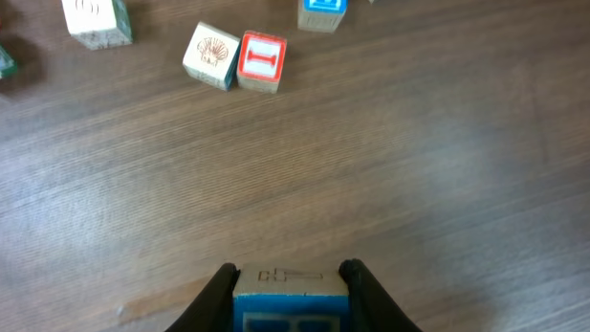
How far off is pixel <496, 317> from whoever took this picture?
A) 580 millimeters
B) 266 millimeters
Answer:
B
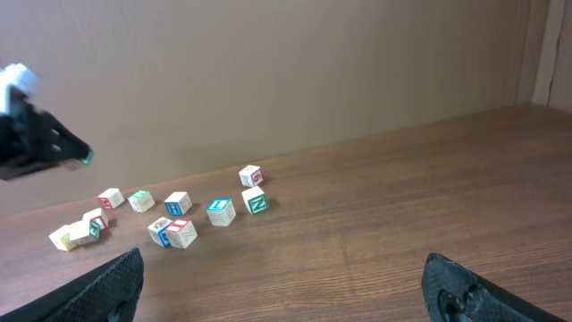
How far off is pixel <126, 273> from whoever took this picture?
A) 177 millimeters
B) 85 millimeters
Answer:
B
